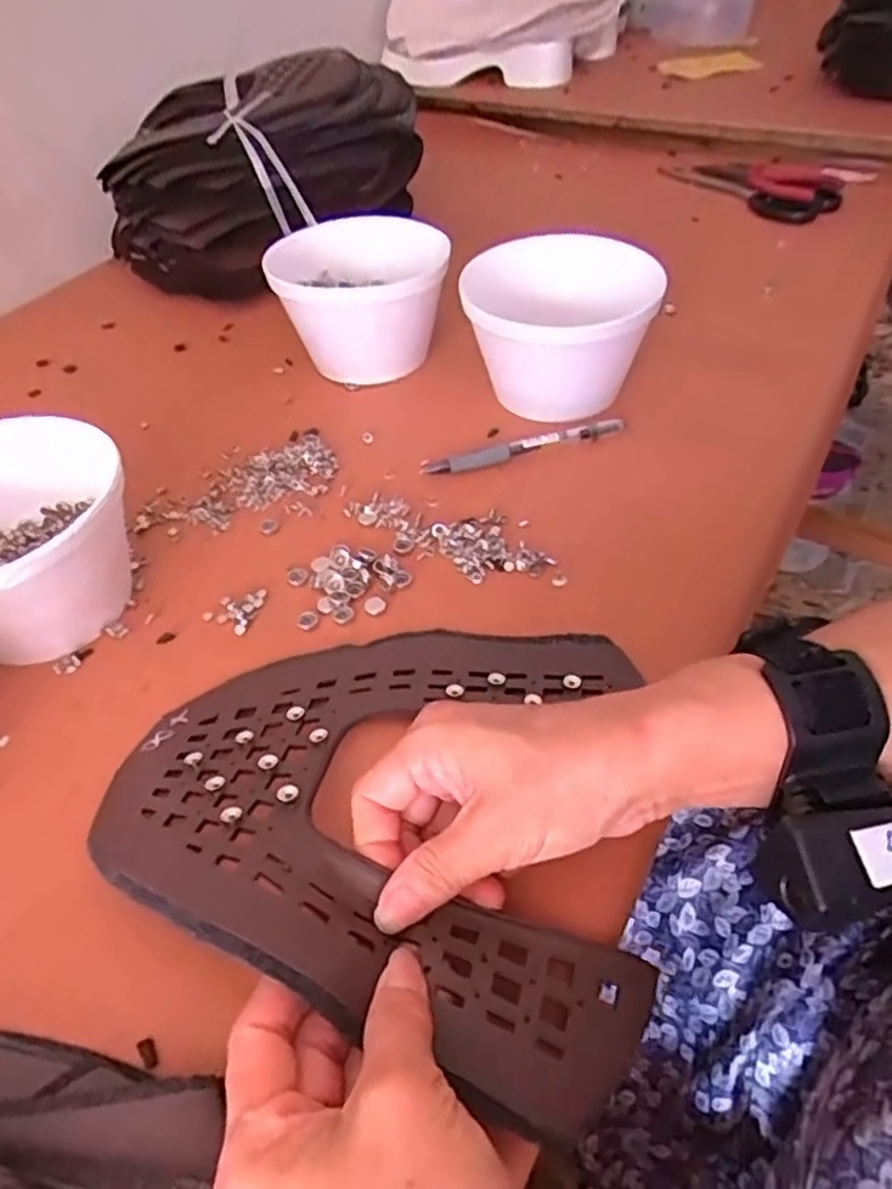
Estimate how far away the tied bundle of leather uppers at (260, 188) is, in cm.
65.9
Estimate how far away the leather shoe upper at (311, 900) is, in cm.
31.2
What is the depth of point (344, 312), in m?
0.508
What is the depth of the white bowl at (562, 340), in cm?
49.3
